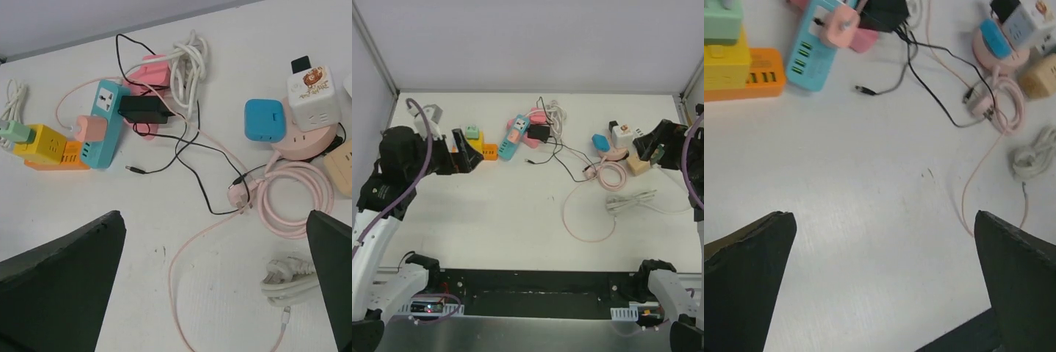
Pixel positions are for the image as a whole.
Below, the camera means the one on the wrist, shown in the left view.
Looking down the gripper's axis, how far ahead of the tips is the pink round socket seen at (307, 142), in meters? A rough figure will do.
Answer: 0.22m
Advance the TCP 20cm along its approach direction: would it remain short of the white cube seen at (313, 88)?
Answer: Yes
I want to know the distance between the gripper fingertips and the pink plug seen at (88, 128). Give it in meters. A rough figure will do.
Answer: 0.44m
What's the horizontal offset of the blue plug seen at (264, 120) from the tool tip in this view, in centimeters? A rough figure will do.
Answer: Right: 7cm
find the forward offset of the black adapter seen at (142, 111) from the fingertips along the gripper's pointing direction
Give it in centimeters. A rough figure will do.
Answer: 33cm
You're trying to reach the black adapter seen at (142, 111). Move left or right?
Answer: Left
